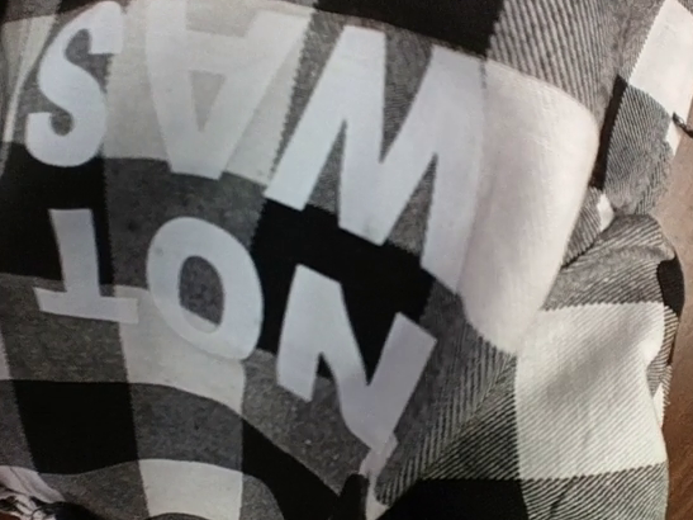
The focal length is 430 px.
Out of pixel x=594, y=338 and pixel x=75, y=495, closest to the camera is pixel x=594, y=338.
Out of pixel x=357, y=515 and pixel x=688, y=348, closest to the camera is pixel x=357, y=515.
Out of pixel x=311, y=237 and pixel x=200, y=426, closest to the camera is pixel x=311, y=237.
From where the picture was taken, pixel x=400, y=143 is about 0.069 meters away.
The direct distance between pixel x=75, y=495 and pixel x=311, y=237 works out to 0.125 meters.
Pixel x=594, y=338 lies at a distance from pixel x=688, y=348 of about 0.067 meters.
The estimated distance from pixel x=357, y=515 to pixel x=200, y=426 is 0.060 meters.
